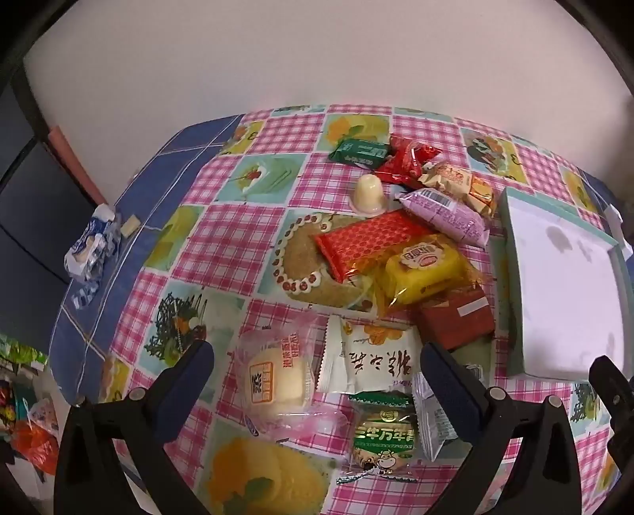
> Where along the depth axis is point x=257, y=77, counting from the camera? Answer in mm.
about 391 mm
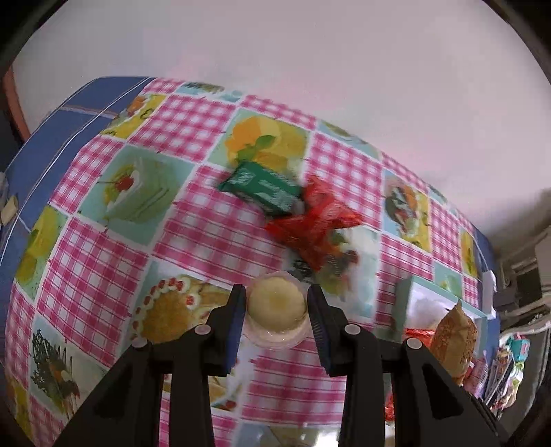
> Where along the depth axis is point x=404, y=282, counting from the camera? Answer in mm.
about 221 mm
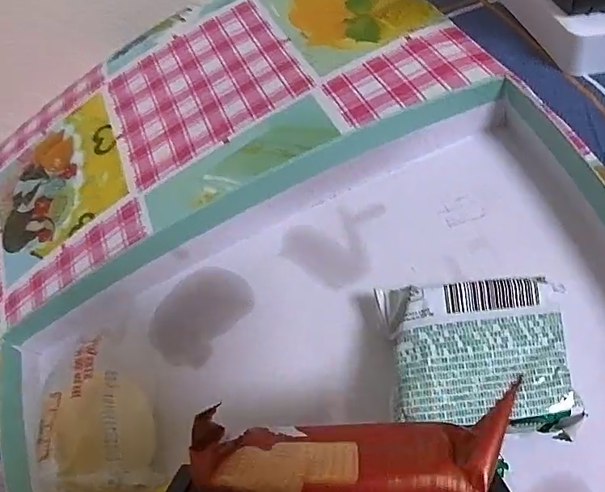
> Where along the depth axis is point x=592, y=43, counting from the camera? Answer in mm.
about 213 mm
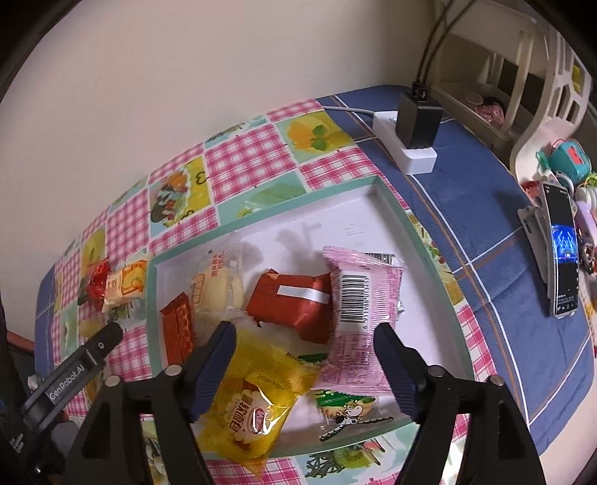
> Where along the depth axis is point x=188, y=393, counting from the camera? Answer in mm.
about 62 mm
